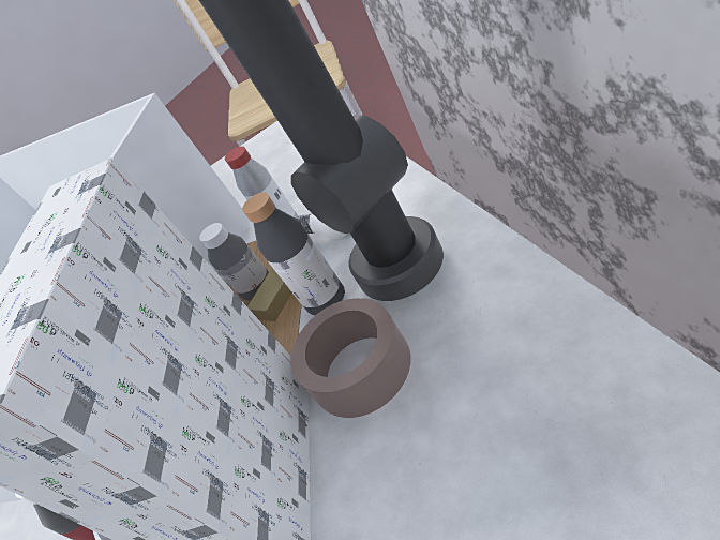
1. Estimate how far from the lens the box near x=270, y=298 is. I need it in centimeters.
About 67cm from the camera.
2. Estimate how far from the lens the bottle near x=234, y=260 is. I need it in centimeters.
About 67cm from the camera.
3. Estimate how far from the lens the point at x=299, y=341 is. I need it in centimeters.
About 56cm from the camera.
4. Estimate how far from the lens the point at x=219, y=401 is. I need it in centimeters.
About 42cm from the camera.
5. Estimate how far from the lens the point at x=555, y=349 is. I need it in centimeters.
About 49cm from the camera.
